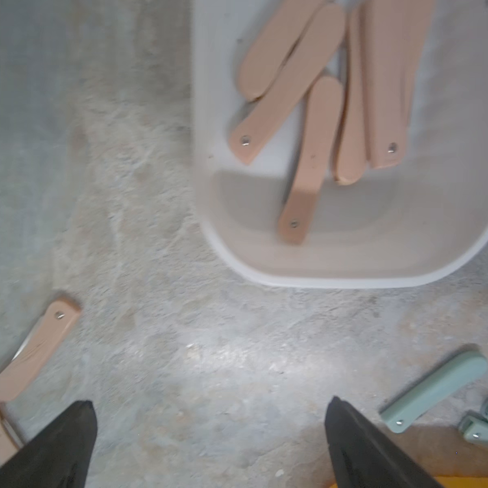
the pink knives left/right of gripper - right
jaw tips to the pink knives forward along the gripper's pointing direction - 12.4 cm
